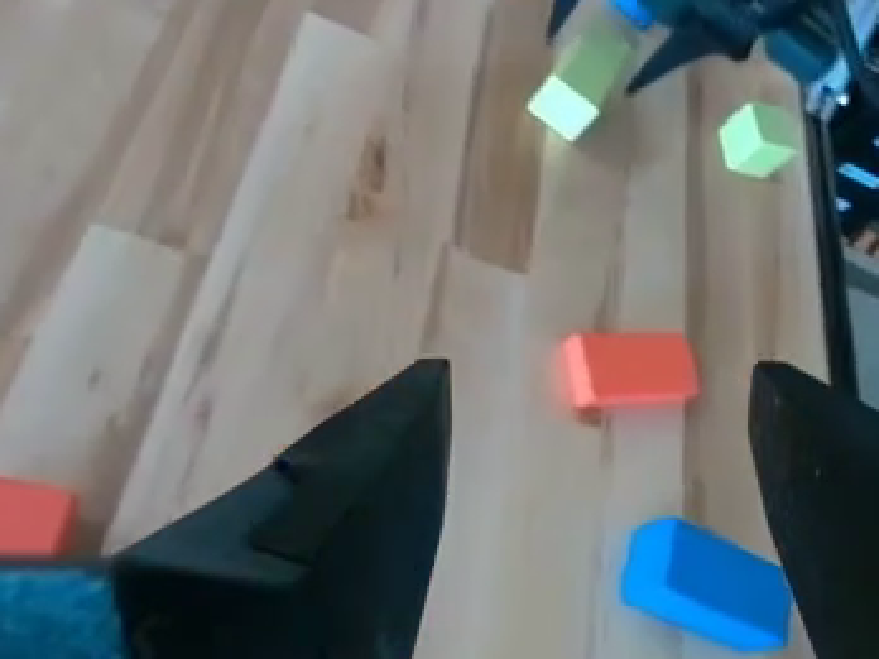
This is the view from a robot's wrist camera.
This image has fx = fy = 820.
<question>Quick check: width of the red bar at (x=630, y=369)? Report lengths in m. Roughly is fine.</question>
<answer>0.03</answer>
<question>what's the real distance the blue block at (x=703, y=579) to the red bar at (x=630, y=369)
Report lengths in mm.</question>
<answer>94</answer>
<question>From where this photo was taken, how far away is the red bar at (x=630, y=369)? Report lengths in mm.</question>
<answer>370</answer>
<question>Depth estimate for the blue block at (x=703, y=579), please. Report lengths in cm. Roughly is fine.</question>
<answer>32</answer>
